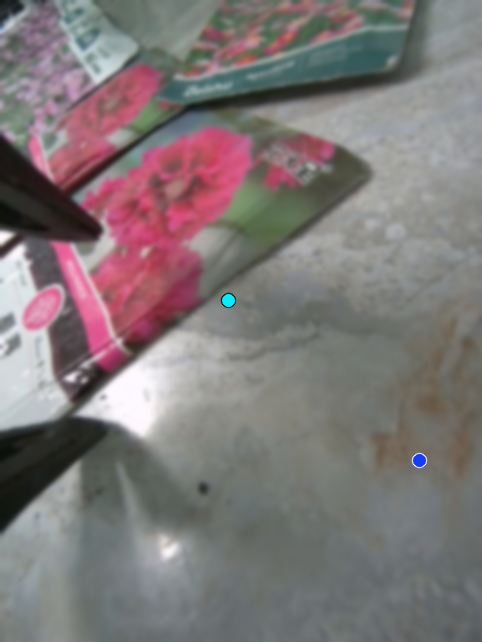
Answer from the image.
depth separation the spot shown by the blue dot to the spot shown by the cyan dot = 3.4 cm
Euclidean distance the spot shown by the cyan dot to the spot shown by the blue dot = 6.7 cm
